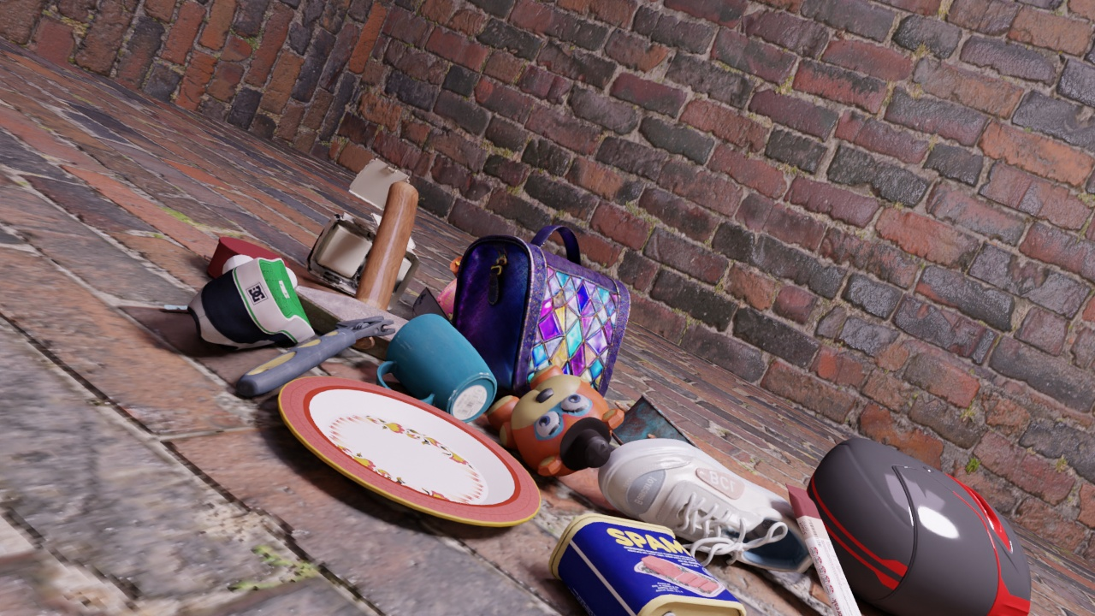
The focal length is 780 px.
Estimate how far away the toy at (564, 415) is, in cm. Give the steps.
Endpoints: (508, 395), (598, 467)
Physical size ≈ 11.8 cm
Size in the image = √((598 - 508)² + (467 - 395)²) = 115 px
Depth = focal length · physical size / size in the image = 780 · 11.8 / 115 = 80.0 cm
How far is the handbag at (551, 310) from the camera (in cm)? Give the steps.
Endpoints: (451, 309), (629, 309)
Physical size ≈ 22.1 cm
Size in the image = 629 - 451 = 178 px
Depth = focal length · physical size / size in the image = 780 · 22.1 / 178 = 96.8 cm
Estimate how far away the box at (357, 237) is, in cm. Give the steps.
Endpoints: (408, 174), (339, 290)
Physical size ≈ 20.0 cm
Size in the image = √((408 - 339)² + (290 - 174)²) = 135 px
Depth = focal length · physical size / size in the image = 780 · 20.0 / 135 = 115.6 cm
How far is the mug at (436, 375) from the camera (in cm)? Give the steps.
Endpoints: (388, 344), (496, 391)
Physical size ≈ 12.1 cm
Size in the image = √((496 - 388)² + (391 - 344)²) = 118 px
Depth = focal length · physical size / size in the image = 780 · 12.1 / 118 = 80.0 cm
